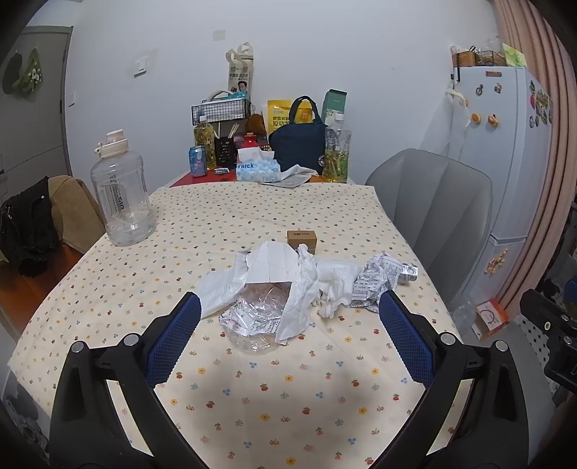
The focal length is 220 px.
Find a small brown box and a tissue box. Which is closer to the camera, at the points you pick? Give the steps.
Small brown box: at (295, 236), depth ≈ 35.1 cm
Tissue box: at (253, 171), depth ≈ 65.3 cm
Comparison: 35.1 < 65.3
Closer: small brown box
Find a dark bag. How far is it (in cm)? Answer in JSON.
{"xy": [297, 144], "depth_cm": 73.1}
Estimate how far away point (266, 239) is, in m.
0.402
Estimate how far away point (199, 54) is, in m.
0.788
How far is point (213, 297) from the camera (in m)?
0.241
